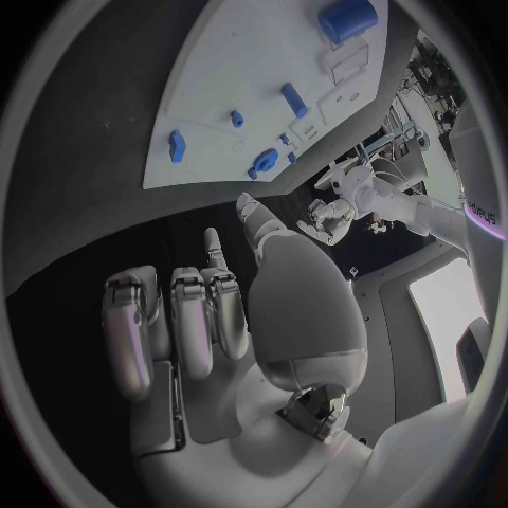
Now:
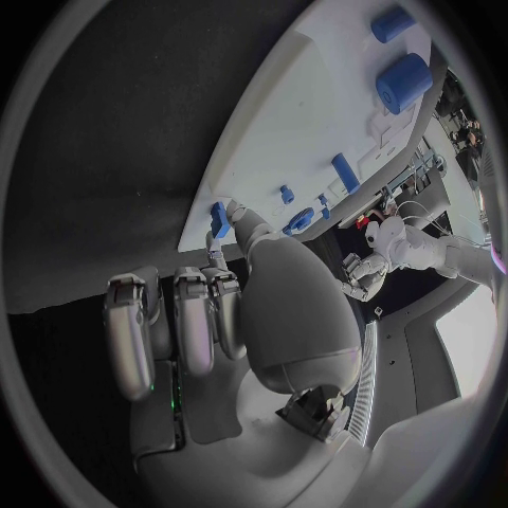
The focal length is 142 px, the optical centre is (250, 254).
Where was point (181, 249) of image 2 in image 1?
[146, 186]
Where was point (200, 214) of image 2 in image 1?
[159, 143]
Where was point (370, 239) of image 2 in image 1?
[336, 185]
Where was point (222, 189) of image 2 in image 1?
[175, 112]
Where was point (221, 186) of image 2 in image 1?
[173, 108]
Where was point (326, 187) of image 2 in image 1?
[286, 126]
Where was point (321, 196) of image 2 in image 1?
[282, 135]
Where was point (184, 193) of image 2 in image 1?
[144, 123]
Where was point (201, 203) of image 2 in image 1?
[159, 131]
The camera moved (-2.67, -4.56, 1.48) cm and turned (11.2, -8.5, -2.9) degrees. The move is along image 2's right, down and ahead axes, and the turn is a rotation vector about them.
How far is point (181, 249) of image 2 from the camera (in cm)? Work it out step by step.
Same point in image 1: (146, 186)
Lens distortion: too large to triangulate
Depth ≈ 18.6 cm
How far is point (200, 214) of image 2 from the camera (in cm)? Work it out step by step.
Same point in image 1: (159, 143)
Lens distortion: too large to triangulate
Depth ≈ 14.4 cm
